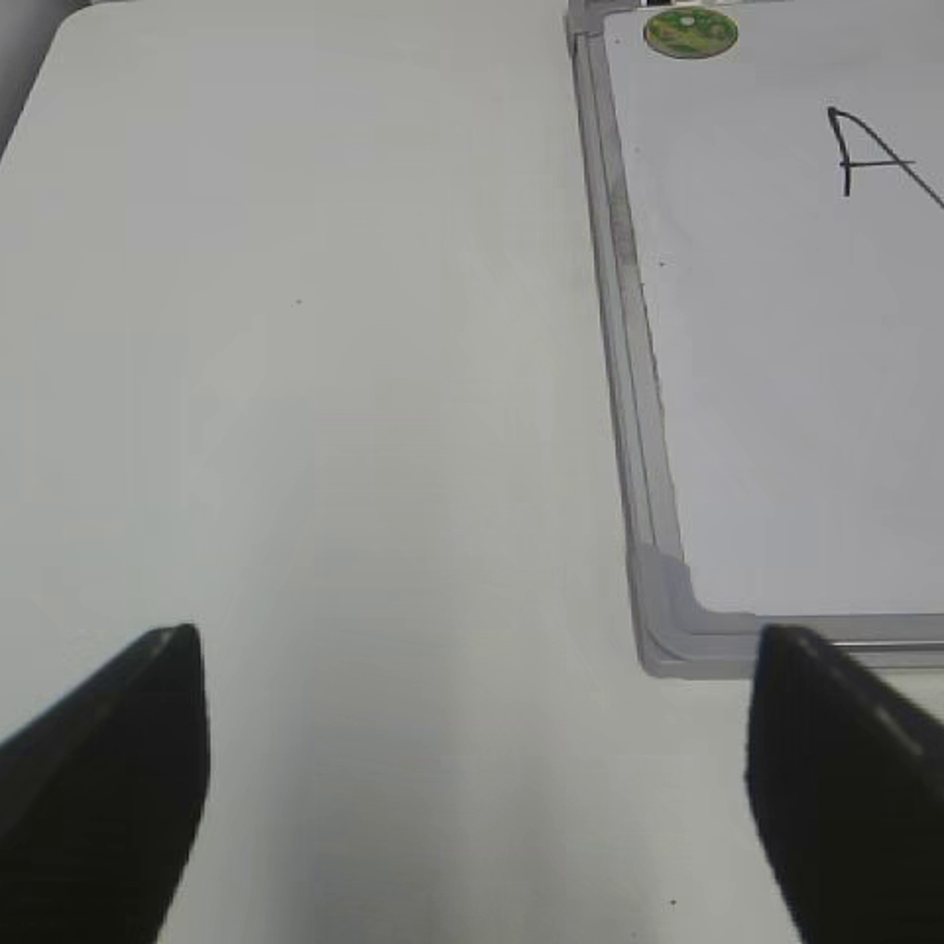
From the wrist camera view, how far is the board near (834, 394) from the fingertips? A rough figure will do. Write numbers in words.
thirty-five centimetres
